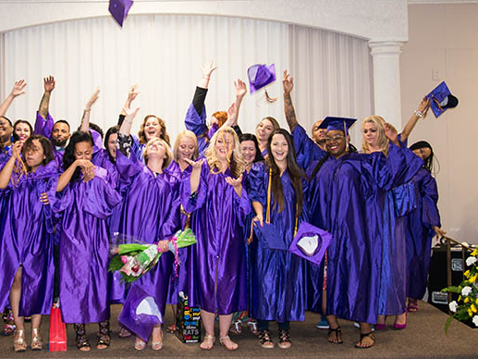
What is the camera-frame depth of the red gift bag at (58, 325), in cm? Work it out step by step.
Opposite edges: (56, 304), (56, 351)
Actual size across the line of sight ≈ 33.2 cm
Size in the image = 351 - 304 = 47 px
Focal length ≈ 660 px
Distance from the camera = focal length * actual size / size in the image = 660 * 33.2 / 47 = 466.2 cm
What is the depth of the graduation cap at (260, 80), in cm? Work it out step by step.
Opposite edges: (257, 63), (257, 91)
Actual size across the line of sight ≈ 26.1 cm
Size in the image = 91 - 63 = 28 px
Distance from the camera = focal length * actual size / size in the image = 660 * 26.1 / 28 = 615.2 cm
